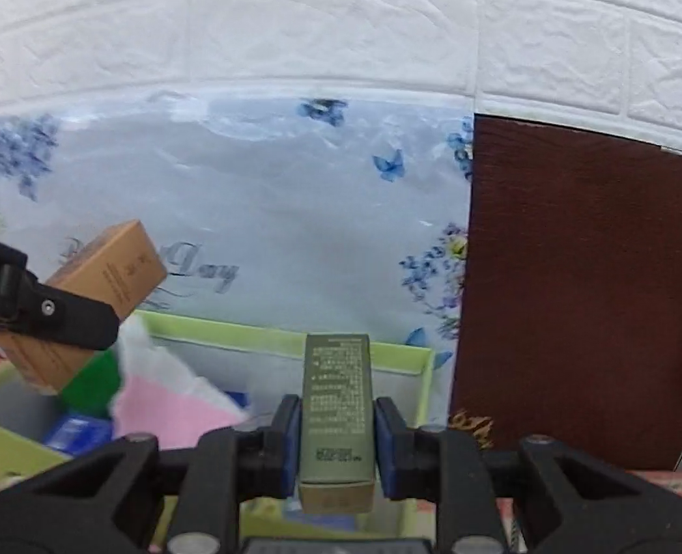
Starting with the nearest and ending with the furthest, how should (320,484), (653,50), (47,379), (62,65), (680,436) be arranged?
(320,484) < (47,379) < (653,50) < (680,436) < (62,65)

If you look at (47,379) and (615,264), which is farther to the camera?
(615,264)

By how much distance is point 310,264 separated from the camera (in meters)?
0.322

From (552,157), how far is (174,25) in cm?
27.8

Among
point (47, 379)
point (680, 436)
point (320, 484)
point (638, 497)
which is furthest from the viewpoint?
point (680, 436)

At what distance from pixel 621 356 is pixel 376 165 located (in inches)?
8.32

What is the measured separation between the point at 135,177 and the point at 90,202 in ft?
0.169

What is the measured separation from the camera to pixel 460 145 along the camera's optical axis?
0.276 meters

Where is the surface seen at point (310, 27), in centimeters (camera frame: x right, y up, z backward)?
(-2.0, 16.6, -29.3)

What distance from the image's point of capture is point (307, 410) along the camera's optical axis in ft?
0.431

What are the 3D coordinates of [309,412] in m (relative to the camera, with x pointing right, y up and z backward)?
(-0.009, -0.038, -0.131)

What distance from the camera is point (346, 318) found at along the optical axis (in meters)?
0.329

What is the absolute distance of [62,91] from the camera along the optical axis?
0.346 metres

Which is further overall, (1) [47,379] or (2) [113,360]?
(2) [113,360]

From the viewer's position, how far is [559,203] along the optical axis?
0.274 m

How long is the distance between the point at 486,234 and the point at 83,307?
0.230 m

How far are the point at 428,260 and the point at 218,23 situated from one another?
0.728ft

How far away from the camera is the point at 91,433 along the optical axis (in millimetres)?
267

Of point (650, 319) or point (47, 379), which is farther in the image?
point (650, 319)

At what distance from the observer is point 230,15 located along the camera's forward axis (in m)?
0.300

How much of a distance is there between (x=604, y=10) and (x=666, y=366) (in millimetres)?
247

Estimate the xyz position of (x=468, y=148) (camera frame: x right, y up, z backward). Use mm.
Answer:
(76, 77, -275)

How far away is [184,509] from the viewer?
6.4 centimetres
